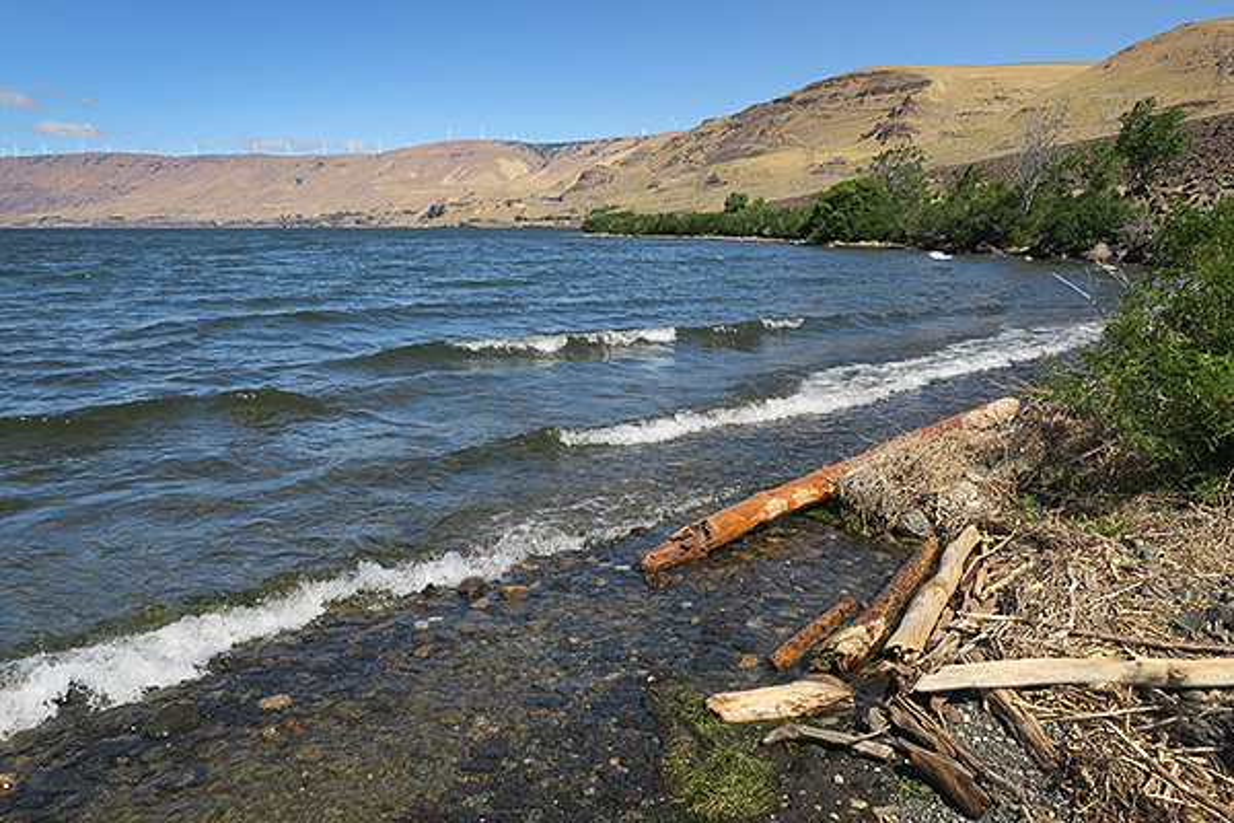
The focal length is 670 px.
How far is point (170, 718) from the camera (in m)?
4.449
